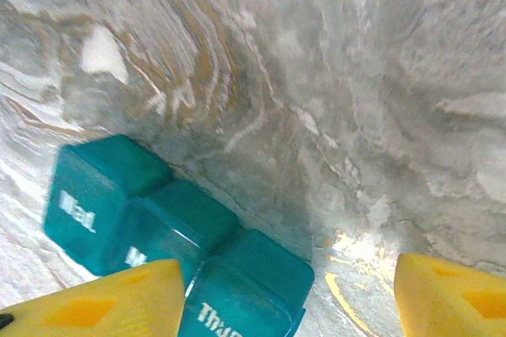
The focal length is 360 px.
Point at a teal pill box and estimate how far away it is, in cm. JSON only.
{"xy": [102, 174], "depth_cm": 10.5}
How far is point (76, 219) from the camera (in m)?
0.112
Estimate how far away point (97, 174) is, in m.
0.105
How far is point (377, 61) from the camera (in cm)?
9.1
